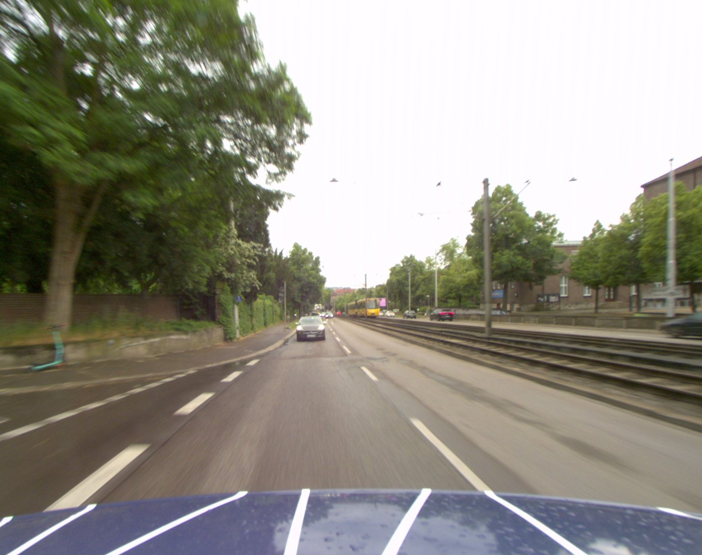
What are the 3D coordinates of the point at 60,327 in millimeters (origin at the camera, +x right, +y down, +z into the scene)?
(-9142, 1525, 10010)

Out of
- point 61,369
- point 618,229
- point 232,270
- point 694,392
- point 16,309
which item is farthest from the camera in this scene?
point 618,229

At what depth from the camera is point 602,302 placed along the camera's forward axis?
50.8 meters

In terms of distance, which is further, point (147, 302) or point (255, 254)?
point (255, 254)

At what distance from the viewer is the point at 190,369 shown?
10.7 metres

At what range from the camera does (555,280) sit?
5018 centimetres

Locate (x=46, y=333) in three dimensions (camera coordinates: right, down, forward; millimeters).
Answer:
(-8239, 1473, 8532)

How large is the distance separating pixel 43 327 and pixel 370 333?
71.9ft

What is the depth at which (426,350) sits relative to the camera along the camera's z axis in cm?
1465

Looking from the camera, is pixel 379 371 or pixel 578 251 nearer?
pixel 379 371

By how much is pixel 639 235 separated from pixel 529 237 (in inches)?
377

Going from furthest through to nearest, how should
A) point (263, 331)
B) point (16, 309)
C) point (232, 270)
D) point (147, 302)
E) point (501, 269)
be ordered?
point (501, 269) → point (263, 331) → point (232, 270) → point (147, 302) → point (16, 309)

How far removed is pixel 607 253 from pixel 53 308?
42.9 metres

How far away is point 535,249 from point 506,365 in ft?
120

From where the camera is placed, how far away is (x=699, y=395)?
23.4 ft

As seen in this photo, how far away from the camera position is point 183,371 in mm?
10237

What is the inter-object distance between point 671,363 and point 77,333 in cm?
1723

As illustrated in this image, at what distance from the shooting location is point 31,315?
11.5 metres

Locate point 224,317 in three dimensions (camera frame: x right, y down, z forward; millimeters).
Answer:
(-6875, 2142, 18293)

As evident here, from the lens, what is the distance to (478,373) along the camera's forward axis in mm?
9948

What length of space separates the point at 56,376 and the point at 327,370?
7501mm

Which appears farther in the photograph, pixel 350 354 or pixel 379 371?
pixel 350 354

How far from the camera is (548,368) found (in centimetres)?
1073
